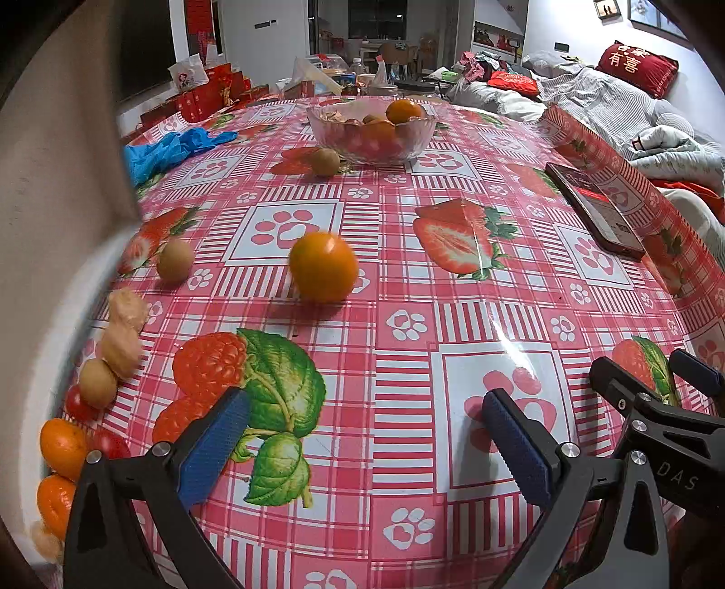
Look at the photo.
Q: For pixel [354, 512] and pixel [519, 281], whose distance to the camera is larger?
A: pixel [519, 281]
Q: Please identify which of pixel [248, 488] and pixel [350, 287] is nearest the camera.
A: pixel [248, 488]
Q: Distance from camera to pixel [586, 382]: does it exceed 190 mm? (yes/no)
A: no
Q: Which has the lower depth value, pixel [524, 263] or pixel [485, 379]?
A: pixel [485, 379]
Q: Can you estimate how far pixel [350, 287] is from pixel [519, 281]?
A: 105 mm
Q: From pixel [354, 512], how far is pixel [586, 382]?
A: 133 mm
